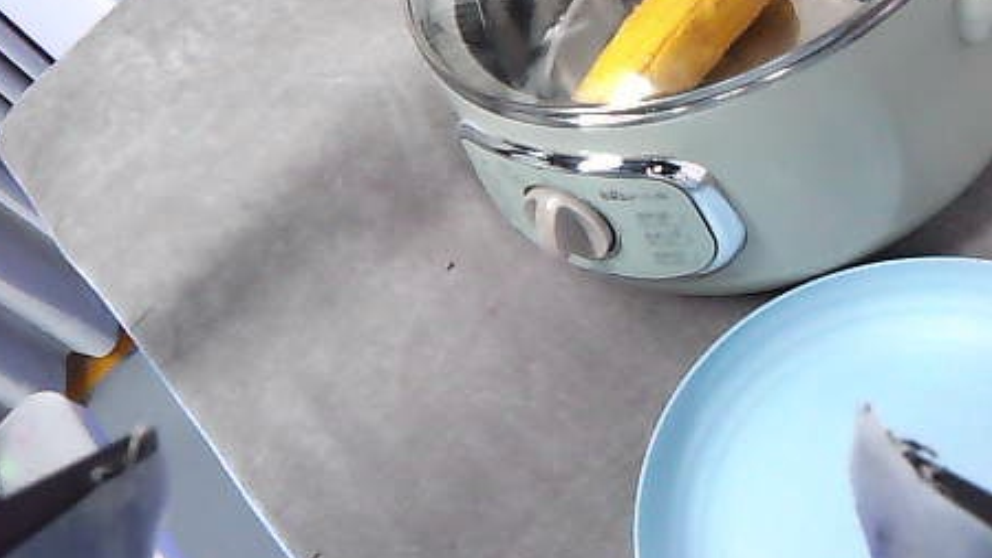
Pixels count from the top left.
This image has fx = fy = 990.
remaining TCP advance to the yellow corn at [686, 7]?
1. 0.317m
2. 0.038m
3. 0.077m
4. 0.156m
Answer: 1. 0.317m
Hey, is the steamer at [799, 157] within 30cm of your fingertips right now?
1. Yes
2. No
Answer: 1. Yes
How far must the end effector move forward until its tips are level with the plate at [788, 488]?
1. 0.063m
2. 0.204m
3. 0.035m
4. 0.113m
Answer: 2. 0.204m
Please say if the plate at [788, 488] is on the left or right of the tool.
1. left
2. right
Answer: 2. right
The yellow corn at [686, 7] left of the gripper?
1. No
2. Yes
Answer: 1. No
